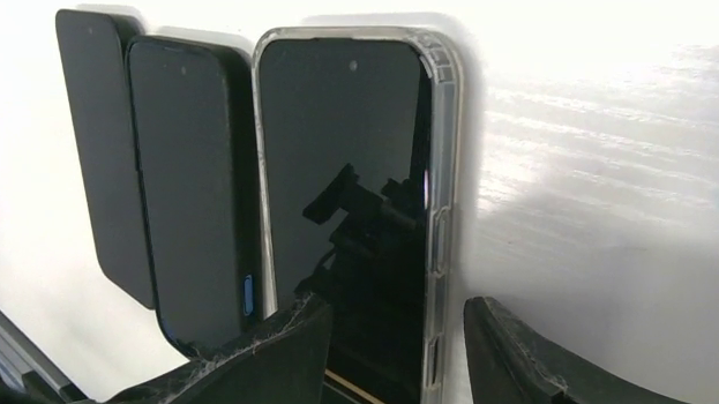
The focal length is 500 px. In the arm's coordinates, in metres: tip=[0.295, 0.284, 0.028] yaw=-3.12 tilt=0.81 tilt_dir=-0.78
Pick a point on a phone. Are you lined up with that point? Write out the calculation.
Phone: pixel (357, 85)
Where the gripper would land if it went straight down: (406, 300)
Error right in the image ≈ -0.021 m
Error up in the image ≈ 0.062 m
Image right, in the arm's axes = (cos(yaw), sin(yaw)) = (cos(-3.12), sin(-3.12)) = (-1.000, -0.022)
Image up, in the arm's axes = (-sin(yaw), cos(yaw)) = (0.022, -1.000)
Move = error right × image right + error up × image up = -0.021 × (-1.000, -0.022) + 0.062 × (0.022, -1.000) = (0.022, -0.062) m
Target = tip + move = (0.295, 0.284) + (0.022, -0.062) = (0.317, 0.222) m
Length of the move = √(0.022² + (-0.062)²) = 0.066 m
Lined up (within 0.02 m)? 0.066 ≥ 0.02, so no
